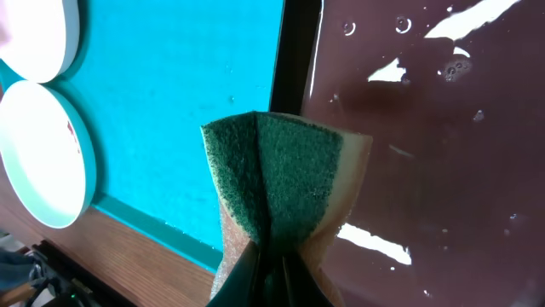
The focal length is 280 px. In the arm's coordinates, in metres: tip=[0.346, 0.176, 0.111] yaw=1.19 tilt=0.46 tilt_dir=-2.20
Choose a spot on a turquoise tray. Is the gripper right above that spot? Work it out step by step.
Turquoise tray: at (171, 71)
Where the gripper would land: (342, 157)
Gap right in the picture: about -0.155 m
Gap up in the picture: about 0.054 m
Picture right, in the arm's axes = (cos(yaw), sin(yaw)) = (cos(1.19), sin(1.19)) = (0.372, 0.928)
Picture up, in the arm's axes = (-sin(yaw), cos(yaw)) = (-0.928, 0.372)
Move = gap right * picture right + gap up * picture up = -0.155 * (0.372, 0.928) + 0.054 * (-0.928, 0.372) = (-0.108, -0.124) m
Goal = tip + move = (0.346, 0.176) + (-0.108, -0.124) = (0.238, 0.052) m
Length of the move = sqrt((-0.108)^2 + (-0.124)^2) = 0.164 m
Lined up (within 0.02 m)? 0.164 >= 0.02, so no
